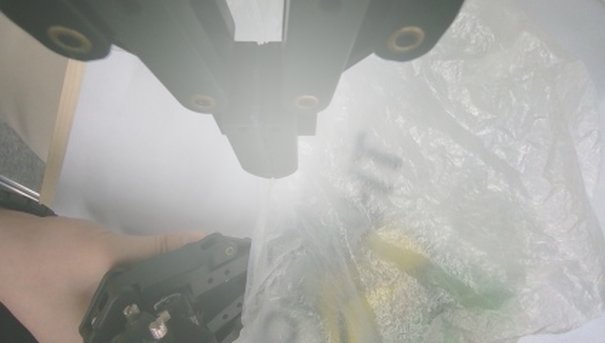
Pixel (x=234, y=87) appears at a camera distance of 8.0 cm.
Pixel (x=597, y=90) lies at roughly 17.4 cm from the camera.
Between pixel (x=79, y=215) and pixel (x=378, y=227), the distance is 24.3 cm.
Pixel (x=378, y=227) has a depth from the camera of 20.7 cm.
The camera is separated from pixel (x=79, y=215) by 25.7 cm.
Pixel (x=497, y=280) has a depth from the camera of 20.9 cm.
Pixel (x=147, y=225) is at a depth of 25.0 cm.
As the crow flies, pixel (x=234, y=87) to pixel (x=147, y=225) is 21.2 cm.
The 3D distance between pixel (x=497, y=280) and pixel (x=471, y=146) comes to 9.6 cm.
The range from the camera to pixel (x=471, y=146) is 19.0 cm.
